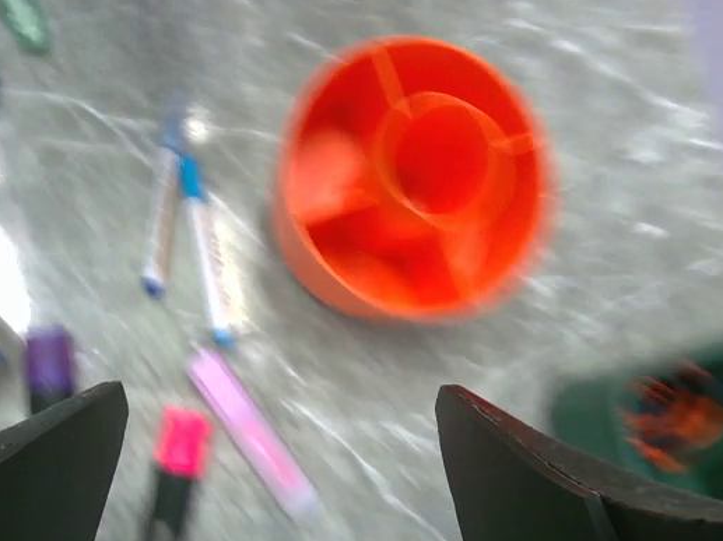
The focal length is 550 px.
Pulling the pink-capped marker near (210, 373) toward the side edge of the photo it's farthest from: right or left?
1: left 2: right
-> 2
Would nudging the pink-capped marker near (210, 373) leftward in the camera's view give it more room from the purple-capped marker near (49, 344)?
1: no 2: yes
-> 1
